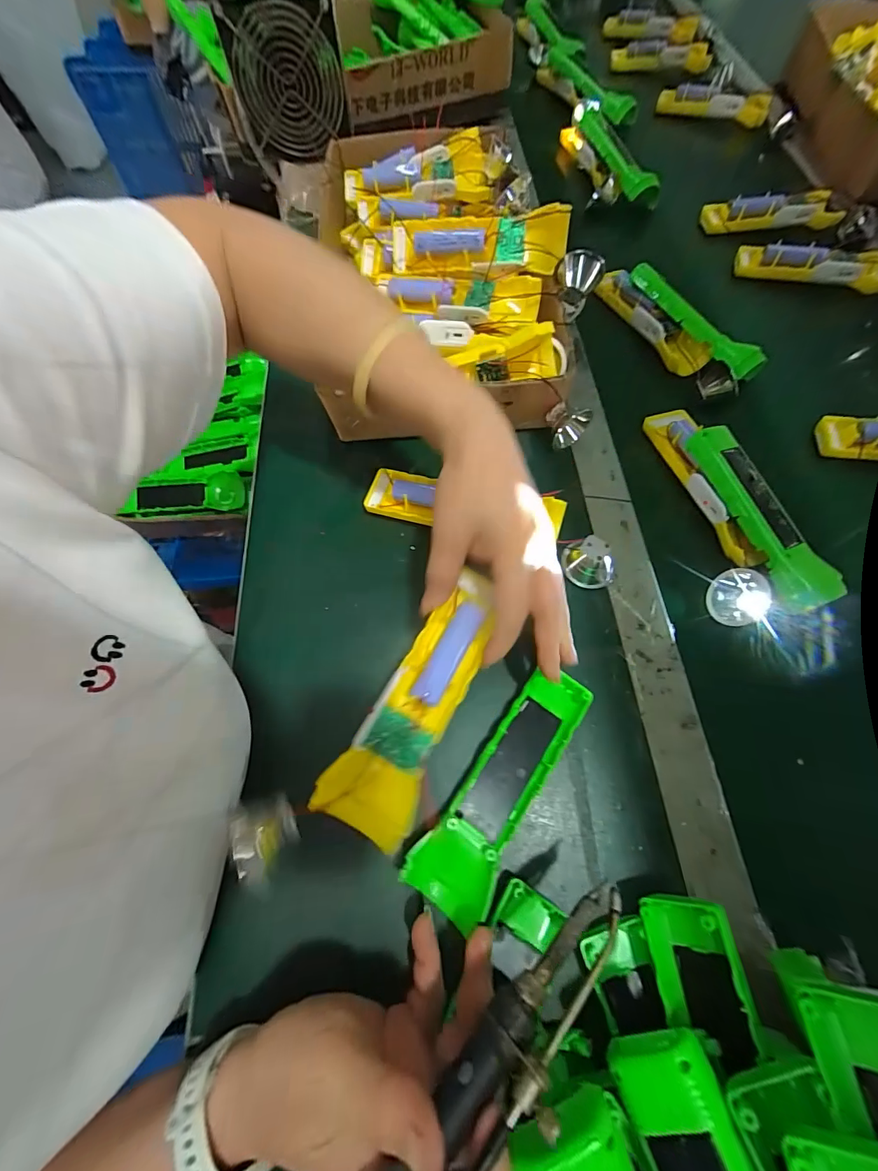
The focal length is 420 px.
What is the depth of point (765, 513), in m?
0.326
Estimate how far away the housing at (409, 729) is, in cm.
24.8
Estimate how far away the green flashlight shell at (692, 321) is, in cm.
43.9
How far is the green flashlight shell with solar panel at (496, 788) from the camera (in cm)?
27.6
